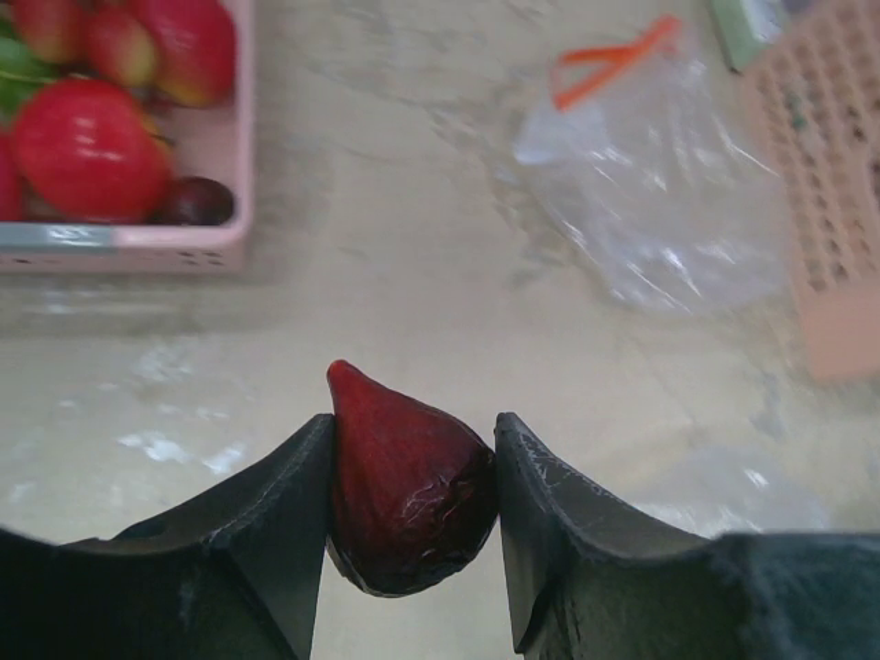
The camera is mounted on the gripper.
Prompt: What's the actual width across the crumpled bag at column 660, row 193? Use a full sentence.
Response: The crumpled bag at column 660, row 193 is approximately 167 mm in width.

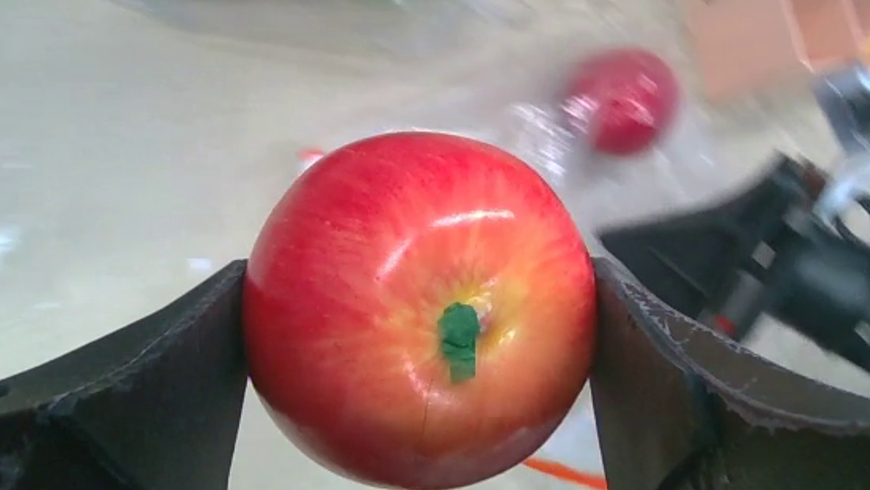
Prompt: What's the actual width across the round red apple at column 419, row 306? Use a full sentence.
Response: The round red apple at column 419, row 306 is approximately 69 mm in width.

